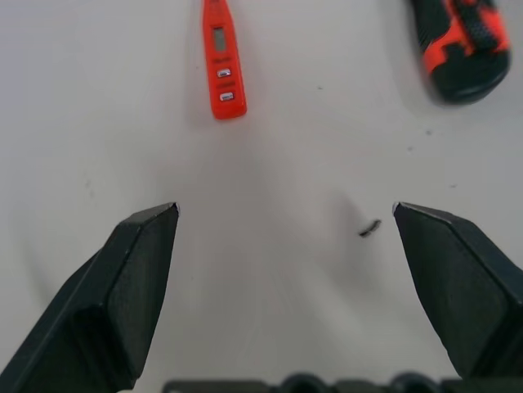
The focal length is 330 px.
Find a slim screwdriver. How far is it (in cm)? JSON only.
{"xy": [220, 61], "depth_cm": 15.9}
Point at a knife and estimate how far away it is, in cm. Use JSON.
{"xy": [462, 45], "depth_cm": 14.9}
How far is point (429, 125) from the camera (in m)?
0.151
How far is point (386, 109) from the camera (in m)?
0.154
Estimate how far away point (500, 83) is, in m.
0.154
